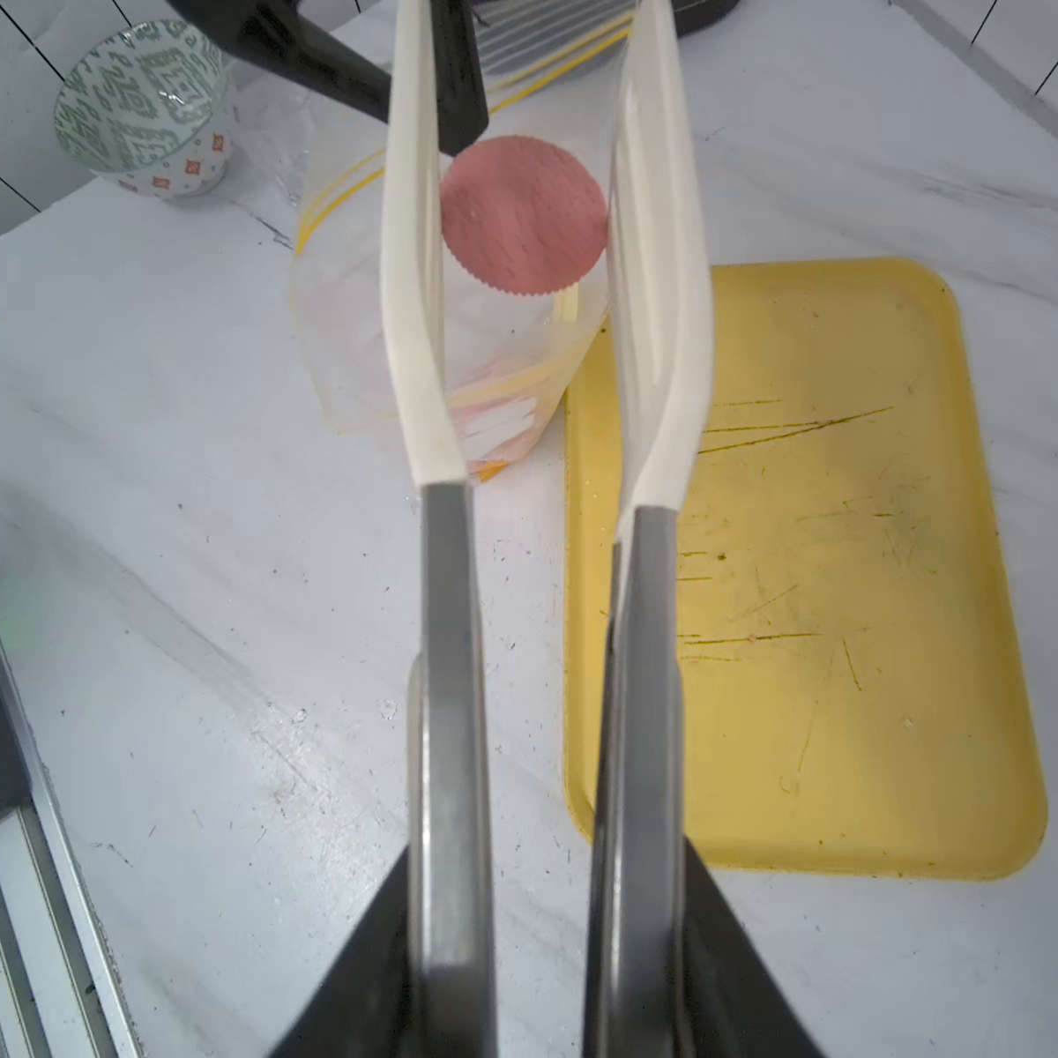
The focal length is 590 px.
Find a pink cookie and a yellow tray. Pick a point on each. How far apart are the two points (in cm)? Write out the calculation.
Pink cookie: at (545, 255), depth ≈ 13.2 cm
Yellow tray: at (856, 707), depth ≈ 29.6 cm
Difference across the image ≈ 20.9 cm
Depth difference = 29.6 - 13.2 = 16.4 cm
Total distance = √(difference across the image² + depth difference²) = √(20.9² + 16.4²) = 26.6 cm
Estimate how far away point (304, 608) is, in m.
0.338
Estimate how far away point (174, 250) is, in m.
0.410
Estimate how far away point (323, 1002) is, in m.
0.067
